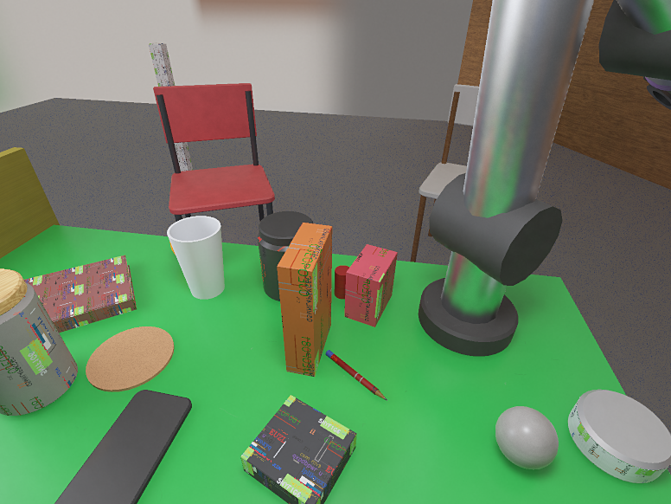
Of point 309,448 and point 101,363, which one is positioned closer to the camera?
point 309,448

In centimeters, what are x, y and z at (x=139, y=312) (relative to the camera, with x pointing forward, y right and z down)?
(54.3, -28.6, 8.8)

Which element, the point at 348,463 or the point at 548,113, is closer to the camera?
the point at 548,113

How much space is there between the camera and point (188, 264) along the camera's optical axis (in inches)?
20.57

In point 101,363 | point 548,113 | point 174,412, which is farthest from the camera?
point 101,363

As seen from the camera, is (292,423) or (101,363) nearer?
(292,423)

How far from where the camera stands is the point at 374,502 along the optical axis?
0.34 m

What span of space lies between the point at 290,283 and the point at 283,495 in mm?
193

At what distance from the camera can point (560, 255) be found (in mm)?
2094

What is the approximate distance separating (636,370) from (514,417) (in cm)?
150.9

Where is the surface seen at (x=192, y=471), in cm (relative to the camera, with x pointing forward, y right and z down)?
(36.3, -14.0, 21.4)

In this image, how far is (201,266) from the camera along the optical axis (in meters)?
0.53

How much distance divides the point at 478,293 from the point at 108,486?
436 millimetres

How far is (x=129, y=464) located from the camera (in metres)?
0.36

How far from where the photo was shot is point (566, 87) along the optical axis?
32.2cm

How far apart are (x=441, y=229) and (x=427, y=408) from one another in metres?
0.21

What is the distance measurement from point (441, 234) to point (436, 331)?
0.13 m

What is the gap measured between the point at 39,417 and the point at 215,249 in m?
0.27

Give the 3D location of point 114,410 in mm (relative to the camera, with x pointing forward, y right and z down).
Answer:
(414, -246, 177)

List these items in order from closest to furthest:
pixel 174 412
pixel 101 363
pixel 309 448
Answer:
pixel 309 448 → pixel 174 412 → pixel 101 363

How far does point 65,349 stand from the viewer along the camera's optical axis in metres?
0.43

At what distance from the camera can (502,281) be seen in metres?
0.41

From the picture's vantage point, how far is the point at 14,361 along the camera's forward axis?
369mm
